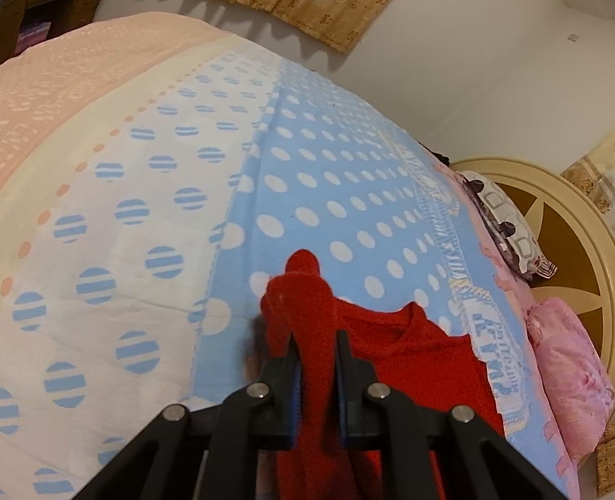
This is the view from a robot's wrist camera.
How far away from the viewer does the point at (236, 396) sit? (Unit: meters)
0.068

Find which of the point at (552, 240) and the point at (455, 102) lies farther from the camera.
point at (455, 102)

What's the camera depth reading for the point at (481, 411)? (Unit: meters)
0.254

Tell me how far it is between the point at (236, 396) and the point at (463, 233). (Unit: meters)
0.734

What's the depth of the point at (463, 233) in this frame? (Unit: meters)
0.650

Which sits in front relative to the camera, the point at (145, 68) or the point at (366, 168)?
point at (145, 68)

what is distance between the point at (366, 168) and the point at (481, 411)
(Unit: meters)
0.457

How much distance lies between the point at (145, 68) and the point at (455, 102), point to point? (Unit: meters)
2.118

